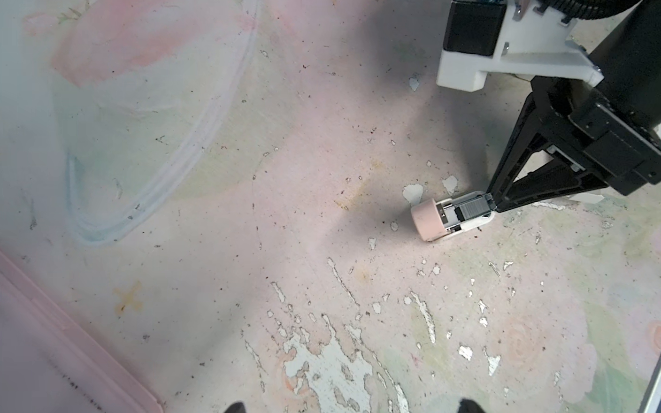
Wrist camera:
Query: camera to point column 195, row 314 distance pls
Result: about 23.3 cm
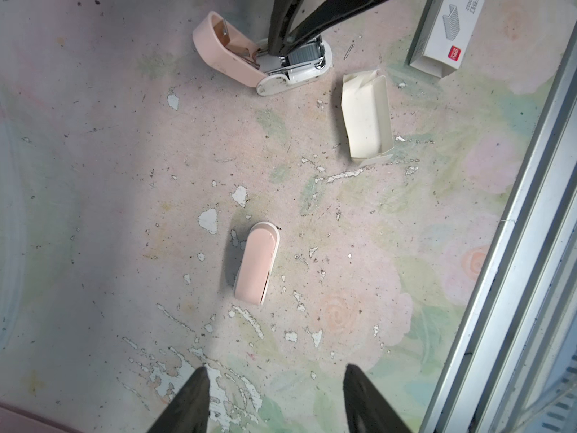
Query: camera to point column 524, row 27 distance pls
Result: about 22.3 cm
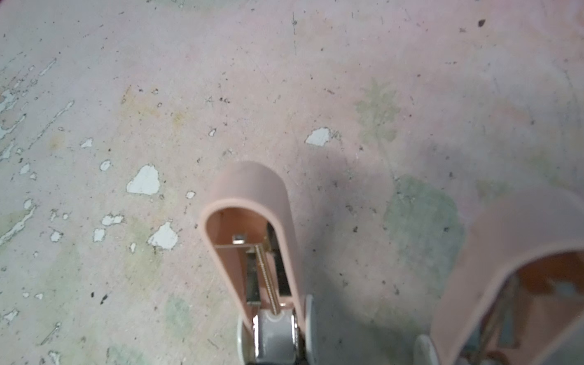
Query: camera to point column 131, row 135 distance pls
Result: about 16.9 cm
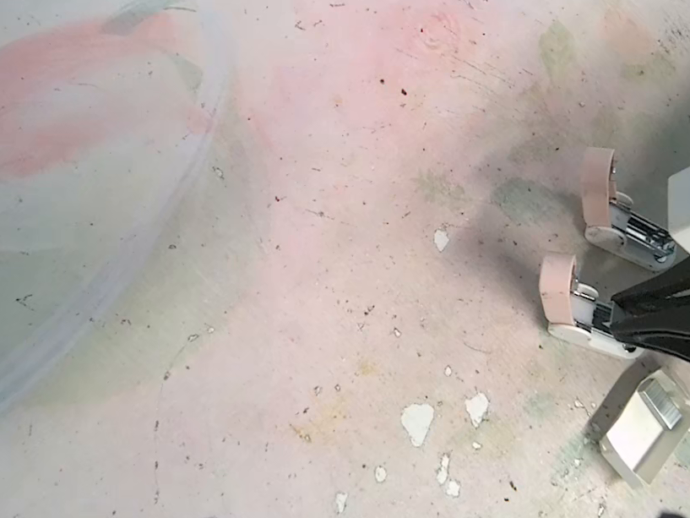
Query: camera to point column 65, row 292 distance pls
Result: about 32.2 cm
